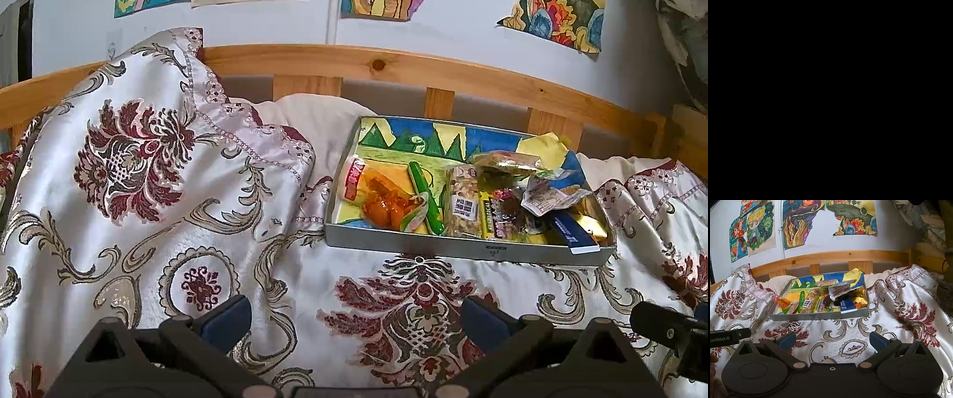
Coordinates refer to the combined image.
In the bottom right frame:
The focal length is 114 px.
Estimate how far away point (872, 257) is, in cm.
47.4
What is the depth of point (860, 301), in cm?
33.7
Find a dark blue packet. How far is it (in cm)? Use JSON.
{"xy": [847, 305], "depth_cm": 32.2}
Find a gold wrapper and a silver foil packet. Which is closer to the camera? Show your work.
Gold wrapper: at (862, 302), depth ≈ 33.3 cm
Silver foil packet: at (839, 291), depth ≈ 38.0 cm
Comparison: 33.3 < 38.0
Closer: gold wrapper
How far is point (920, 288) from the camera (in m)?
0.246
